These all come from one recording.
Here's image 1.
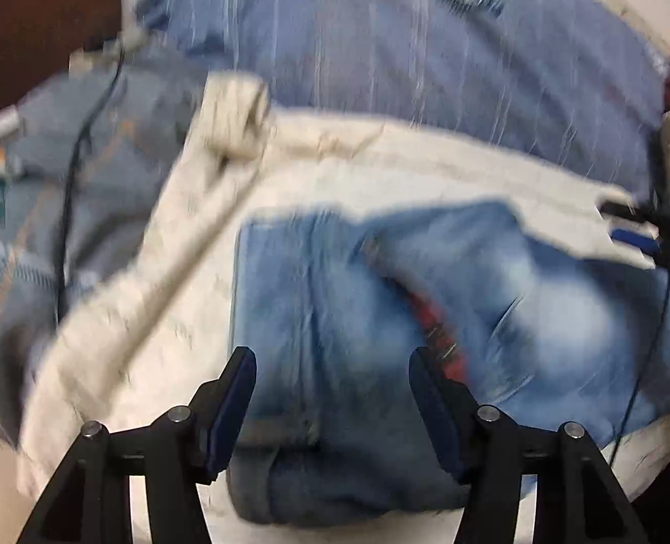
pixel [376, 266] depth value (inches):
7.7
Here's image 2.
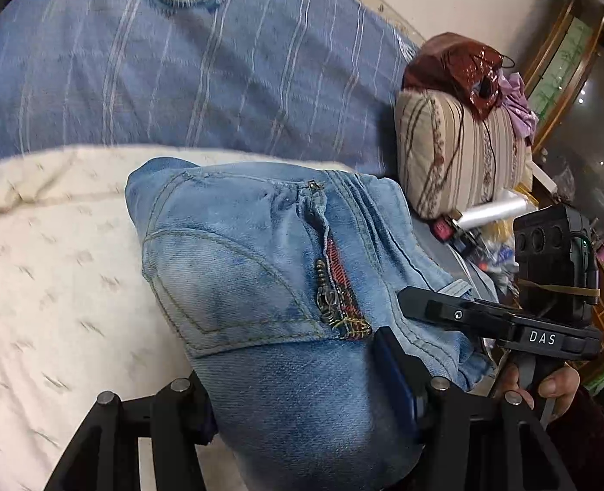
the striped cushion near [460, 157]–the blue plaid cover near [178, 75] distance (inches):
23.8
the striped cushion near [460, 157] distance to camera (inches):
21.0
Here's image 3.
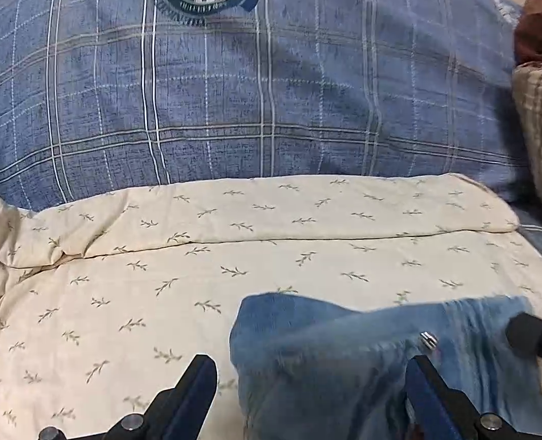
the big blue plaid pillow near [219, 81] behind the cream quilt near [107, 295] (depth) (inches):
3.9
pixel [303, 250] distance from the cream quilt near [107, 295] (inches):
7.8
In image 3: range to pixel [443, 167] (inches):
17.8
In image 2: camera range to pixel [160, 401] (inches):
2.6
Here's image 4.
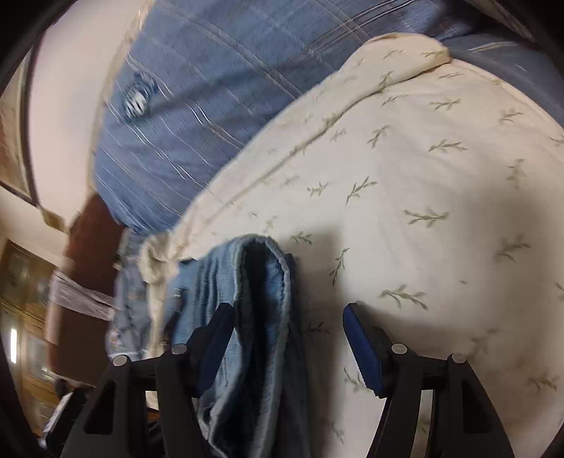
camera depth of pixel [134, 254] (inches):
25.3
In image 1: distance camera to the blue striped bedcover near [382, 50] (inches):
14.9
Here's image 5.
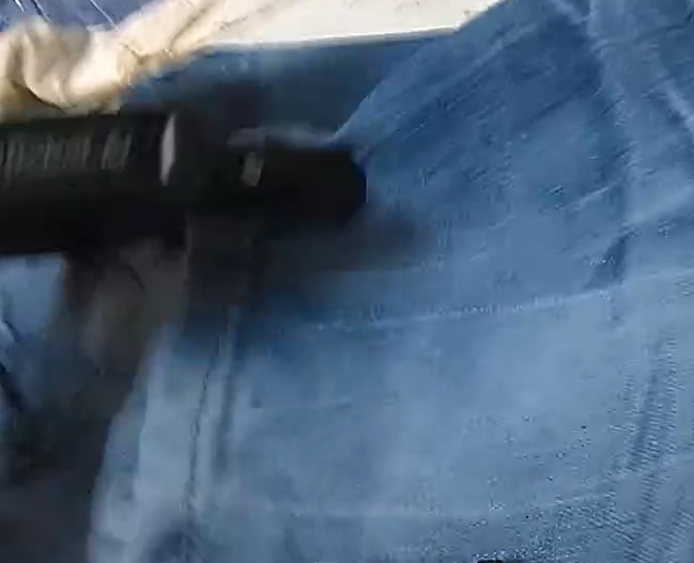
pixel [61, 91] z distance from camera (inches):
19.0
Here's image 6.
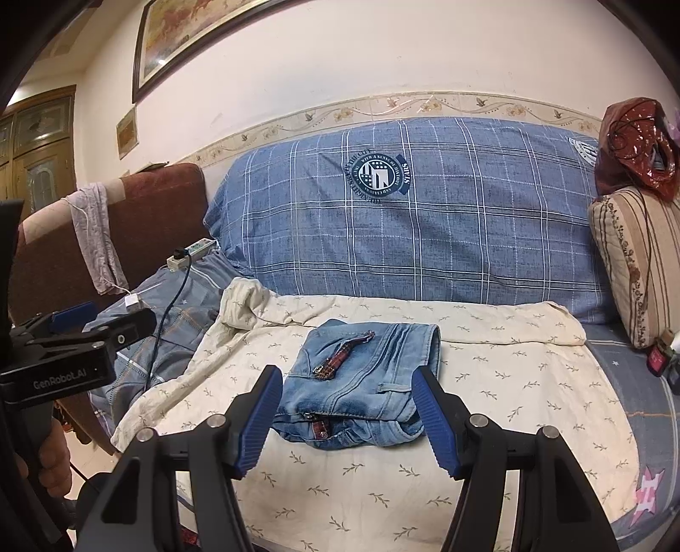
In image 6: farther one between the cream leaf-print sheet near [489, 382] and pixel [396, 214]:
pixel [396, 214]
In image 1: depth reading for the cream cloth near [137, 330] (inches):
7.3
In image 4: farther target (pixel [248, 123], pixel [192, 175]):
pixel [192, 175]
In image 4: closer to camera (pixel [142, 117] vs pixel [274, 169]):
pixel [274, 169]
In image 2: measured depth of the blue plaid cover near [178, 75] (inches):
11.8
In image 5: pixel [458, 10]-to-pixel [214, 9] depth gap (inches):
7.4
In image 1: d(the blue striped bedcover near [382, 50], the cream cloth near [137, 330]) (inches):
18.5
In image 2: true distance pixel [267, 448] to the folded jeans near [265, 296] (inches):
2.4
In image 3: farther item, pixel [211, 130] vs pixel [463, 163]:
pixel [463, 163]
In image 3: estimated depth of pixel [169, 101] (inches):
13.9
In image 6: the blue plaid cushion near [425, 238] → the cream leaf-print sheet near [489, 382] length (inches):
13.1
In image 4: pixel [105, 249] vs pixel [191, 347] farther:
pixel [105, 249]
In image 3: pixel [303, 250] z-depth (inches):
11.8
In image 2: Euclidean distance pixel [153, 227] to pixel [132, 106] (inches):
11.5
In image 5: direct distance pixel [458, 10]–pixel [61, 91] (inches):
14.3
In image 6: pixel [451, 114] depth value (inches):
24.9
